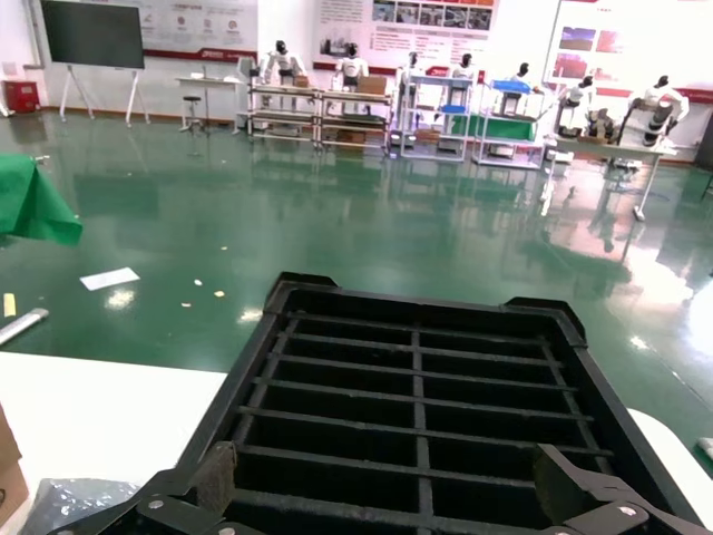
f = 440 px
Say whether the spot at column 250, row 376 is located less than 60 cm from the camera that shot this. Yes.
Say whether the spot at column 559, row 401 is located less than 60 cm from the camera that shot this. Yes.
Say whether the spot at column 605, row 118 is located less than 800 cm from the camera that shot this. Yes.
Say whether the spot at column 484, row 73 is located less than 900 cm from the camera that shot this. Yes.
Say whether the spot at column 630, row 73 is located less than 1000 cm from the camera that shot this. Yes.
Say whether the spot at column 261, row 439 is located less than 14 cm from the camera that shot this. No.
